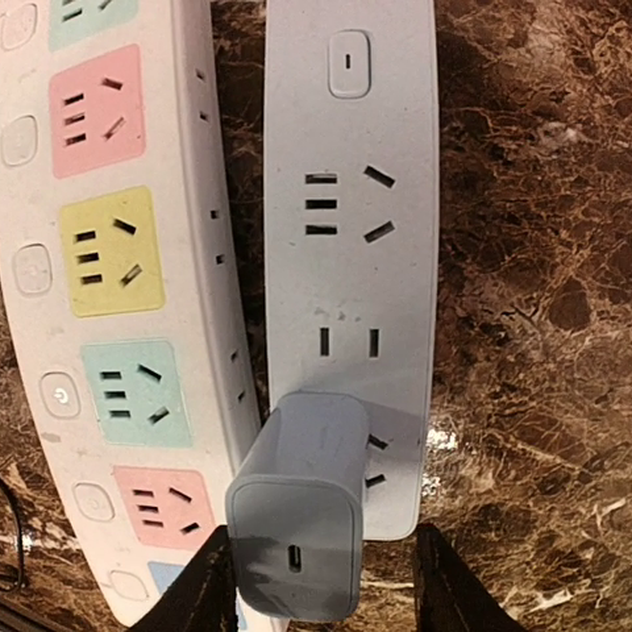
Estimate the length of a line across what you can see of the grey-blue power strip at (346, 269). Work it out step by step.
Actual size ≈ 4.3 cm
Edges: (266, 269), (436, 269)
Size in the image = 436 - 266 = 170 px
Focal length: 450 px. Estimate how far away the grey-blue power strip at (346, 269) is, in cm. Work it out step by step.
Distance from the camera = focal length · actual size / size in the image = 450 · 4.3 / 170 = 11.4 cm
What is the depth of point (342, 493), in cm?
7.9
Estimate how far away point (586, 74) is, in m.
0.115
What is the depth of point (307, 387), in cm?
12.0
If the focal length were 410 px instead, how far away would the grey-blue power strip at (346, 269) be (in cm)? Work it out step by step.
Distance from the camera = focal length · actual size / size in the image = 410 · 4.3 / 170 = 10.4 cm
